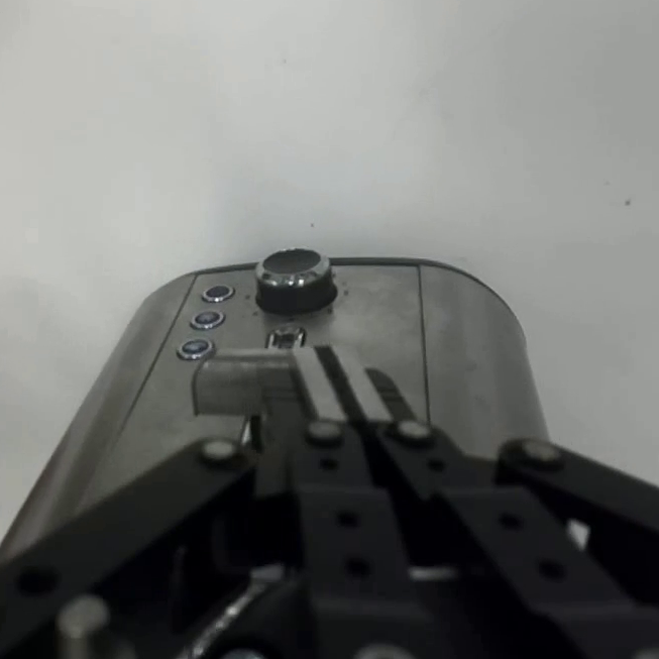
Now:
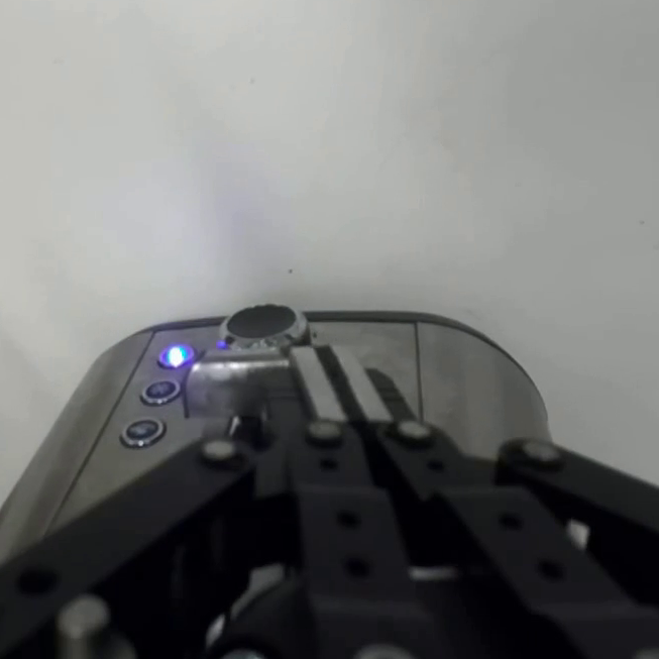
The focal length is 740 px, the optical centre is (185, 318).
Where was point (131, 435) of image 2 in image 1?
[186, 351]
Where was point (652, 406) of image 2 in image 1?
[613, 336]
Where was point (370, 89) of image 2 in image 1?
[381, 67]
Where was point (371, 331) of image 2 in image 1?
[382, 272]
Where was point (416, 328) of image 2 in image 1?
[419, 270]
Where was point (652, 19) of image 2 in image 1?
[613, 11]
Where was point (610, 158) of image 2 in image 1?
[579, 126]
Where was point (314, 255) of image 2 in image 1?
[331, 210]
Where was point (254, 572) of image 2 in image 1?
on the gripper
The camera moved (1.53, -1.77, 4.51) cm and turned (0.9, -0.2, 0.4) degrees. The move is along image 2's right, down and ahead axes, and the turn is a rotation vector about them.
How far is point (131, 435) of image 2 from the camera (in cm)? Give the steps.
In image 1: (186, 351)
Lens distortion: small
Without the rotation = (186, 351) rotated by (-0.9, 0.2, -0.4) degrees = (189, 363)
Parallax in y = 363 - 435 = -72 px
Pixels from centre = 363 - 318 = 45 px
Depth = (focal length * move down - pixels from centre * move ahead) / parallax = (740 * (-1.77) - 45 * 4.51) / (-72) = (-1309.8 - 202.95) / (-72) = -1512.75 / (-72) = 21.0 cm
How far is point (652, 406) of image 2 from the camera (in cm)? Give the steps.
In image 1: (613, 336)
Lens distortion: small
Without the rotation = (613, 336) rotated by (-0.9, 0.2, -0.4) degrees = (617, 345)
Parallax in y = 345 - 406 = -61 px
Pixels from centre = 345 - 318 = 27 px
Depth = (focal length * move down - pixels from centre * move ahead) / parallax = (740 * (-1.77) - 27 * 4.51) / (-61) = (-1309.8 - 121.77) / (-61) = -1431.57 / (-61) = 23.5 cm
